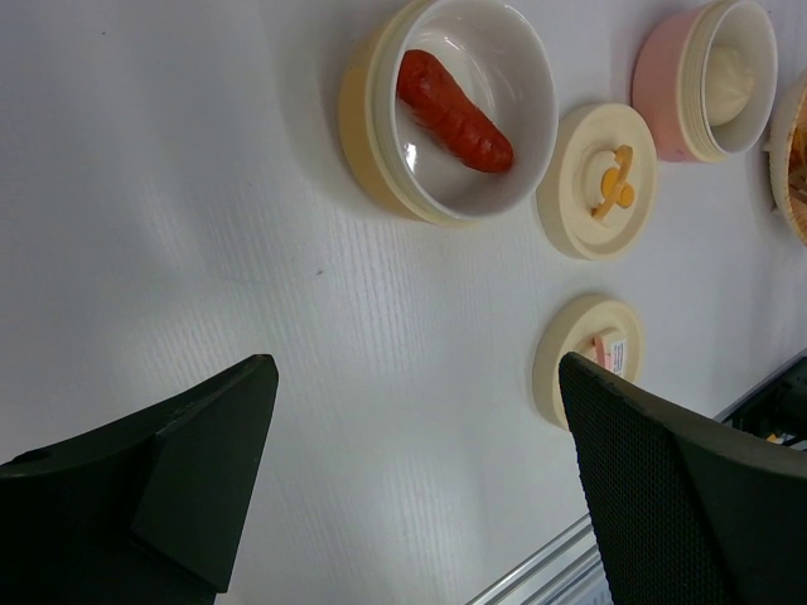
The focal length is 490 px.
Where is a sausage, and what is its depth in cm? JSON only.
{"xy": [441, 107], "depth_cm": 24.1}
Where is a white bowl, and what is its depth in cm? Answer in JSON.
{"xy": [488, 47], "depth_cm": 27.0}
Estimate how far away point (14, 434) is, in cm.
21.2
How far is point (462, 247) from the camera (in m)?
0.323
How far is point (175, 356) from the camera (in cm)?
24.1
